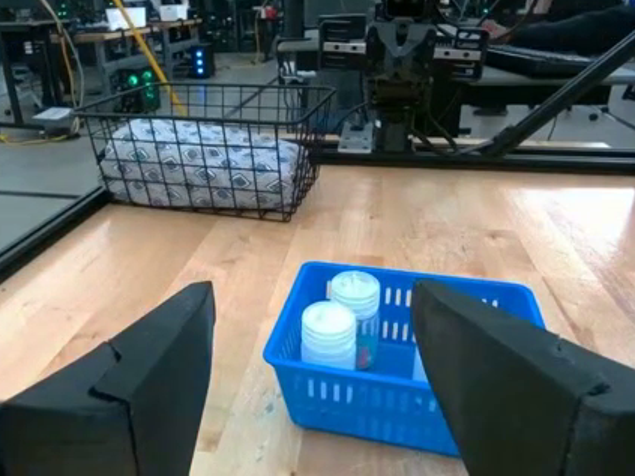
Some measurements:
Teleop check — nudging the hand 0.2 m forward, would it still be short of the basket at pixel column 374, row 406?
no
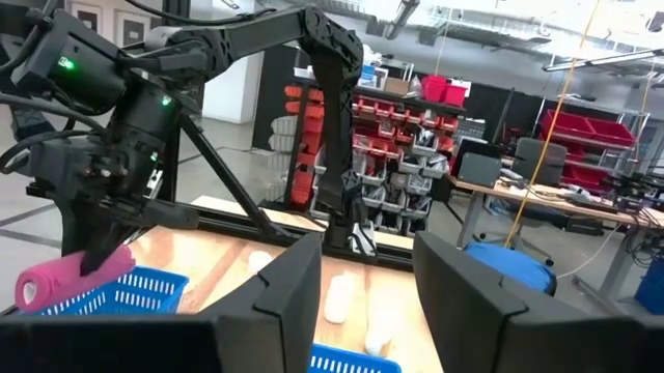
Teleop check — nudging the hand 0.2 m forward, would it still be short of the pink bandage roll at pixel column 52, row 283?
no
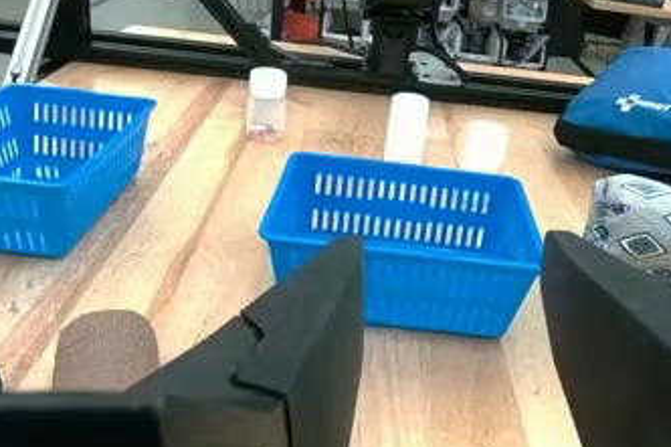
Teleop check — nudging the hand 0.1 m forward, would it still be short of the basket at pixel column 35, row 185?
yes
